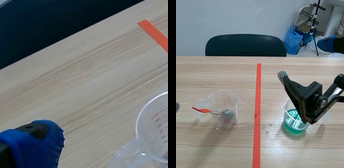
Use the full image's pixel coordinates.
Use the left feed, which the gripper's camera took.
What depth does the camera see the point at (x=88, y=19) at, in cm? 65.9cm
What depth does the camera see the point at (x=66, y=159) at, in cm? 40.6cm
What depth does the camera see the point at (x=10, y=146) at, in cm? 9.6cm
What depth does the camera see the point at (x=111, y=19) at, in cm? 61.8cm
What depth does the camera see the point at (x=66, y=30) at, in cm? 65.2cm
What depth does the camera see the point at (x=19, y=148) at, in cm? 9.7cm
